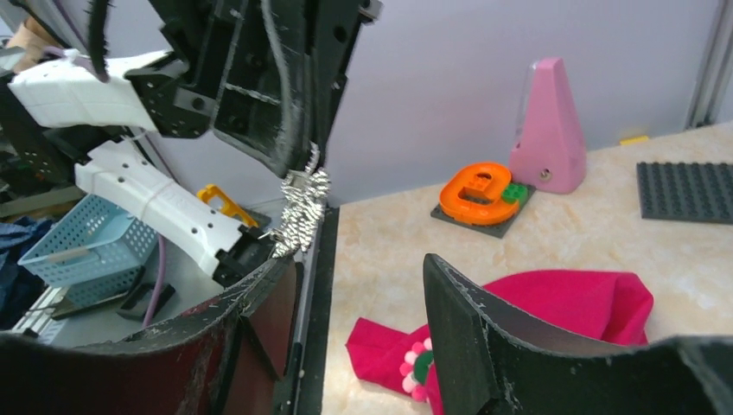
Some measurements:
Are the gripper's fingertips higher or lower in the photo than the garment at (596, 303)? Higher.
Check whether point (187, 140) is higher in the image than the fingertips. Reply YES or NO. YES.
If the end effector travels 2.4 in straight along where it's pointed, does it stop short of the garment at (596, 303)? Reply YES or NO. YES.
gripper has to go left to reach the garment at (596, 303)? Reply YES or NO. NO.
